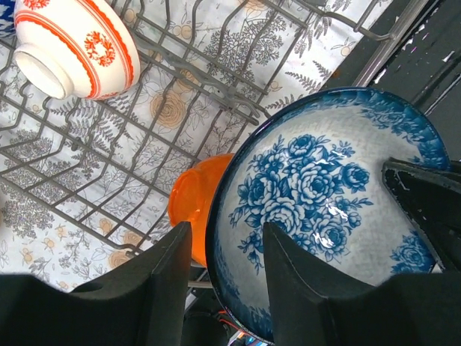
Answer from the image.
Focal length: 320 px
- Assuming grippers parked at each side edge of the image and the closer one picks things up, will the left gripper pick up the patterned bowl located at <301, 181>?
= no
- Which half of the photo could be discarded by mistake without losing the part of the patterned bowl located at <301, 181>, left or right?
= left
